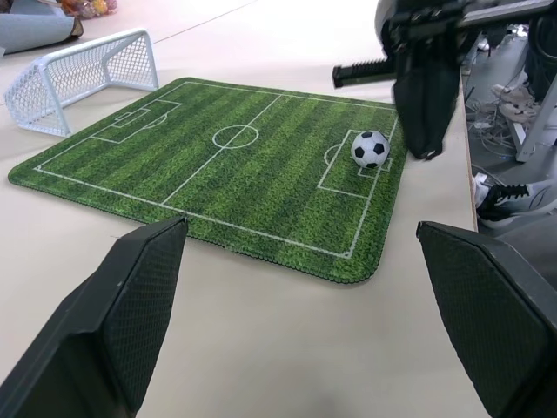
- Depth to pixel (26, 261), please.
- 160 mm.
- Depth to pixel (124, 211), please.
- 183 mm.
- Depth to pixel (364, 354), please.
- 117 mm.
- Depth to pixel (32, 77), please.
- 243 mm.
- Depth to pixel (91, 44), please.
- 259 mm.
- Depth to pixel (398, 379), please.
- 110 mm.
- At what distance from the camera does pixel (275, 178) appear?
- 202 mm.
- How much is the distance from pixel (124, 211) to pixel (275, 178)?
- 84 mm.
